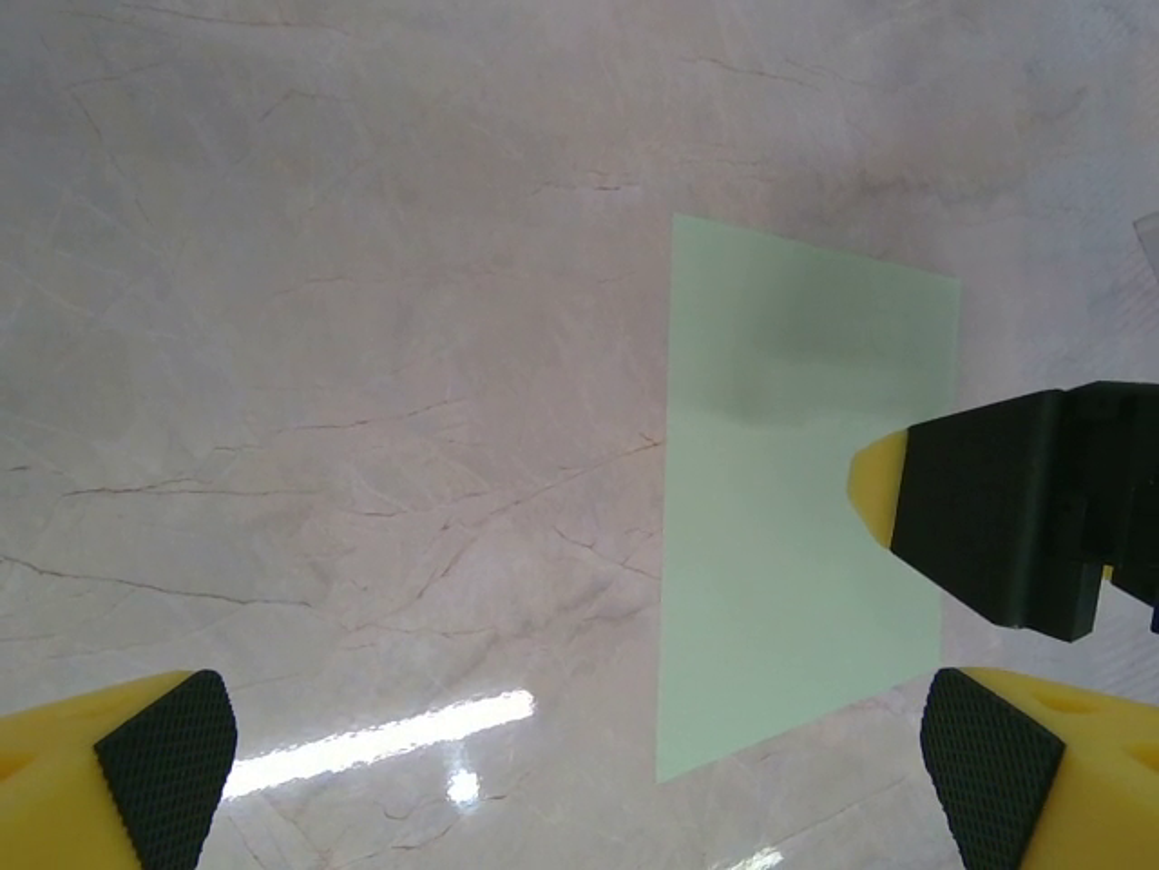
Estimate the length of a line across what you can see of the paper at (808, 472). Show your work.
Physical span: about 18.9 cm
Opposite edges: (801, 724), (815, 250)
Span in pixels = sqrt((815 - 801)^2 + (724 - 250)^2) = 474 px
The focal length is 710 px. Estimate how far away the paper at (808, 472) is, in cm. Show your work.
Depth = focal length * physical span / span in pixels = 710 * 18.9 / 474 = 28.3 cm
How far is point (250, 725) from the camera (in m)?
0.162
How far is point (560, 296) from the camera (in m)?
0.205
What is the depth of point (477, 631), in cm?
19.6
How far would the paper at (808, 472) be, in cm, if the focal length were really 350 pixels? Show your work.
Depth = focal length * physical span / span in pixels = 350 * 18.9 / 474 = 14.0 cm
